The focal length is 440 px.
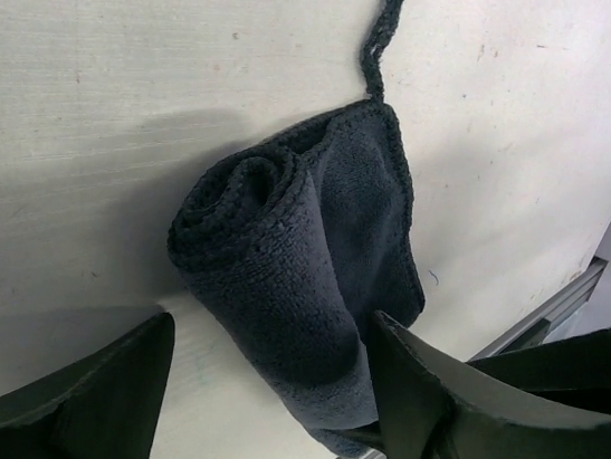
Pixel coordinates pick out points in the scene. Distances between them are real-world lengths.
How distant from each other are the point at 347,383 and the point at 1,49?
0.132 meters

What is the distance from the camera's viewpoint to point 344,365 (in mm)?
142

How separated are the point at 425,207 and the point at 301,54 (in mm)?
122

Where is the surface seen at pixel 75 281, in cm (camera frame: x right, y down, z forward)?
(-6.5, 1.5, 12.1)

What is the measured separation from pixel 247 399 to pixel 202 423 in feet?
0.078

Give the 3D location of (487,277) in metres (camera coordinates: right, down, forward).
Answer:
(0.145, 0.039, 0.349)

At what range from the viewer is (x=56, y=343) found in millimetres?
124

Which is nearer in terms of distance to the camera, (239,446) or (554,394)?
(554,394)

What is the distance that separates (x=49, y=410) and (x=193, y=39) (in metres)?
0.093

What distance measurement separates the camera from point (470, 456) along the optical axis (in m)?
0.065

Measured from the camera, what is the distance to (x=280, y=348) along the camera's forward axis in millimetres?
129

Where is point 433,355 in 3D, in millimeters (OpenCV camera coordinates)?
(30, 30, 102)

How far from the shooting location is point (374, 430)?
0.171m

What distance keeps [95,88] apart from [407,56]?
120 millimetres

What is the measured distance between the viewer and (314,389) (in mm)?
140

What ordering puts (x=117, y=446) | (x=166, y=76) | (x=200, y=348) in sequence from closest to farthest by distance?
(x=117, y=446), (x=166, y=76), (x=200, y=348)

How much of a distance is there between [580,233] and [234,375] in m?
0.462

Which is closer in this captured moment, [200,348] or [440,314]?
[200,348]

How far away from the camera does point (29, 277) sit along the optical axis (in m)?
0.112

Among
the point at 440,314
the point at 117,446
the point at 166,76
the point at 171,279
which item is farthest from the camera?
the point at 440,314

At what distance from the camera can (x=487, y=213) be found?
29.4cm

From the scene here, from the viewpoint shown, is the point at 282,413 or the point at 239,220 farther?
the point at 282,413

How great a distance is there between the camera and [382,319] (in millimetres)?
131
